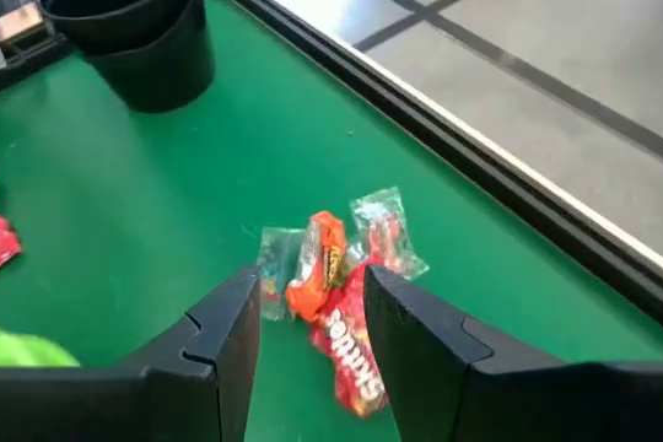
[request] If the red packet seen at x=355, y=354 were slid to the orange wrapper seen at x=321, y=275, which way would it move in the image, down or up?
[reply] Up.
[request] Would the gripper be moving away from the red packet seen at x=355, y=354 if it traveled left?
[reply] Yes.
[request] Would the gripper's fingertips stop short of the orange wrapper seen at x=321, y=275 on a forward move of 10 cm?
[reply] Yes.
